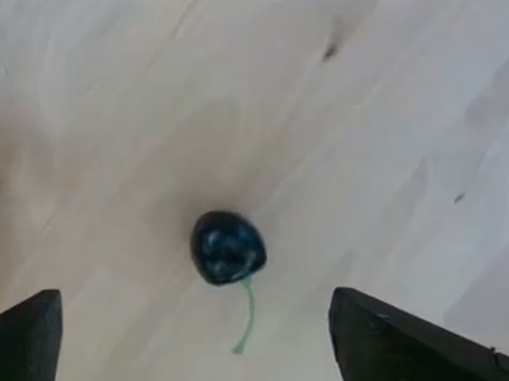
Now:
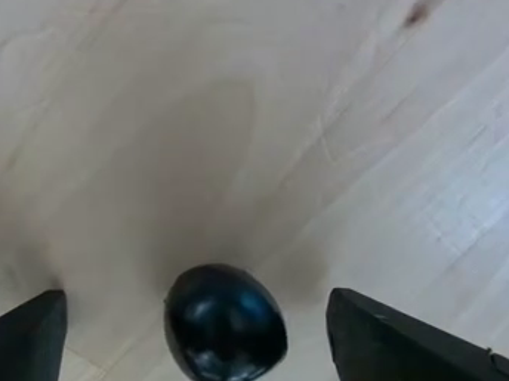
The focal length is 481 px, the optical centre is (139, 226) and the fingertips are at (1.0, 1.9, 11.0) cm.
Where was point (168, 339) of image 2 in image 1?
[193, 258]
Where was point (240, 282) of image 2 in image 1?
[236, 220]
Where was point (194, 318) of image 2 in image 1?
[208, 242]
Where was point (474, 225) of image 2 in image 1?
[393, 180]
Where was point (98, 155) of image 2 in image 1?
[144, 148]
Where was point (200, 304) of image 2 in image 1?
[211, 234]
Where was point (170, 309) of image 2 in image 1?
[193, 240]
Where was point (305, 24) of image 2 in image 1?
[263, 63]
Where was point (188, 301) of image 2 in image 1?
[203, 234]
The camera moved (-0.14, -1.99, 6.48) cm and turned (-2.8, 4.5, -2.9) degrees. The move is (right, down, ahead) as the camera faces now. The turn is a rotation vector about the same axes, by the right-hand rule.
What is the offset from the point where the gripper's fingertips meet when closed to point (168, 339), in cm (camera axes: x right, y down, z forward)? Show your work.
In image 1: (193, 258)
Lens distortion: small
Corrected for the turn = (193, 258) rotated by (2.8, -4.5, 2.9) degrees = (154, 236)
Shift in y = 236 - 339 = -103 px
Pixels from centre = 236 - 226 = 10 px
Depth = (focal length · move down - pixels from centre · move ahead) / shift = (481 · (-1.99) - 10 · 6.48) / (-103) = (-957.19 - 64.8) / (-103) = -1021.99 / (-103) = 9.9 cm
Right of the camera = (x - centre x) · depth / focal length = (168 - 139) · 9.9 / 481 = 0.6 cm
Down from the camera = (y - centre y) · depth / focal length = (339 - 226) · 9.9 / 481 = 2.3 cm
Offset = (right, down, depth) - fingertips = (0.6, 2.3, 9.9) - (1.0, 1.9, 11.0) = (-0.4, 0.4, -1.1) cm
Would closing now pinch that exact spot? yes
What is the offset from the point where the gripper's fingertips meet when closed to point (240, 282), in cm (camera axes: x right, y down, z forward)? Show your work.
In image 1: (236, 220)
Lens distortion: small
Corrected for the turn = (236, 220) rotated by (2.8, -4.5, 2.9) degrees = (198, 201)
Shift in y = 201 - 282 = -81 px
Pixels from centre = 201 - 226 = -25 px
Depth = (focal length · move down - pixels from centre · move ahead) / shift = (481 · (-1.99) - (-25) · 6.48) / (-81) = (-957.19 - (-162)) / (-81) = -795.19 / (-81) = 9.8 cm
Right of the camera = (x - centre x) · depth / focal length = (240 - 139) · 9.8 / 481 = 2.1 cm
Down from the camera = (y - centre y) · depth / focal length = (282 - 226) · 9.8 / 481 = 1.1 cm
Offset = (right, down, depth) - fingertips = (2.1, 1.1, 9.8) - (1.0, 1.9, 11.0) = (1.1, -0.8, -1.2) cm
Would closing now pinch that exact spot? maybe
